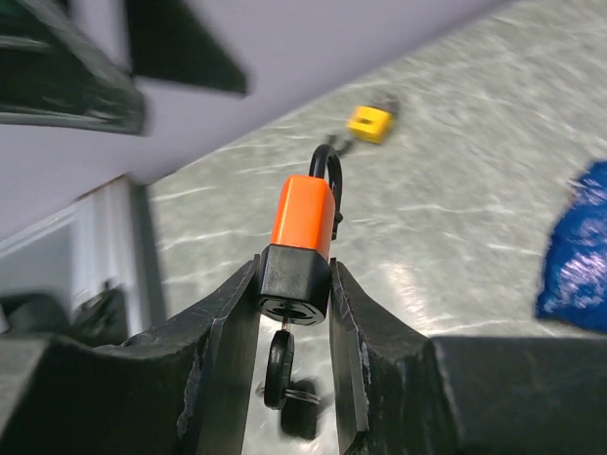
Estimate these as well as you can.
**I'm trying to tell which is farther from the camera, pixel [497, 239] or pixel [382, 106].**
Pixel [382, 106].

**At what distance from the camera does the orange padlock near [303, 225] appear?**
12.0 centimetres.

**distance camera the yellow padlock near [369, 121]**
48.8 centimetres.

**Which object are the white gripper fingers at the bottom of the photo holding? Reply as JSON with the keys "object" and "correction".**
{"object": "an orange and black padlock", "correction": "The gripper fingers are black, not white."}

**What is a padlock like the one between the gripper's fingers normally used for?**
Locking things shut

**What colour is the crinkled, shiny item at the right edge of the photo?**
It is blue.

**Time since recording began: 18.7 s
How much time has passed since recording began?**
18.7 s have passed since recording began.

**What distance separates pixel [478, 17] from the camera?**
58.3 centimetres.

